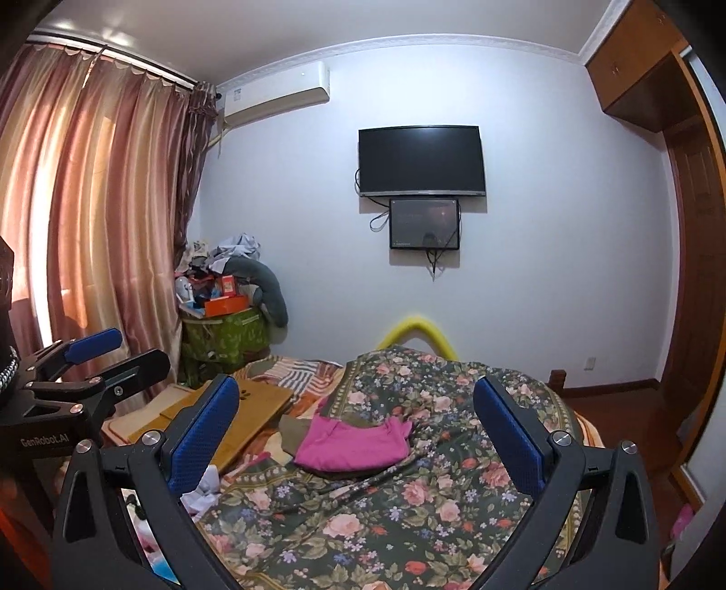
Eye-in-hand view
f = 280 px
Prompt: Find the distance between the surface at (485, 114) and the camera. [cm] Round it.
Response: The distance between the lens and the surface at (485, 114) is 133 centimeters.

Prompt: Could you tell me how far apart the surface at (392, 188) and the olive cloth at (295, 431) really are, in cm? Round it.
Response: The straight-line distance between the surface at (392, 188) and the olive cloth at (295, 431) is 136 centimeters.

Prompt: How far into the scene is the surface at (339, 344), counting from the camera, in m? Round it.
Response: The range from the camera to the surface at (339, 344) is 1.85 meters.

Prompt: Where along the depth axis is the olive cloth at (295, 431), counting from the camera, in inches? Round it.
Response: The olive cloth at (295, 431) is at a depth of 26 inches.

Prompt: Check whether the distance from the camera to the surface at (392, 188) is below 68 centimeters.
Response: nope

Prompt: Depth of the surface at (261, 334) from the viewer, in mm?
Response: From the viewpoint of this photo, the surface at (261, 334) is 1825 millimeters away.

